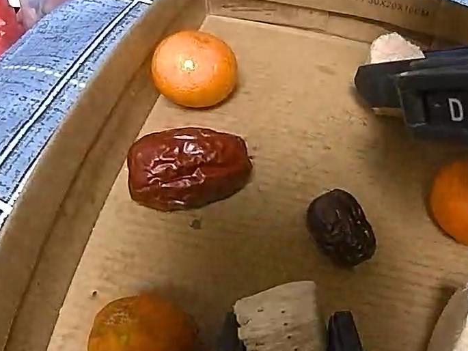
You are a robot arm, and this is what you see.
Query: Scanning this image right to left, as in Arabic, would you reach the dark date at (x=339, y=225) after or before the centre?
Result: before
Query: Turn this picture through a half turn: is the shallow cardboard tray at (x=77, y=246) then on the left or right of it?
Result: right
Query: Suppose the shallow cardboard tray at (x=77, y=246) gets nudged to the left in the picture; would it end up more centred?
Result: no
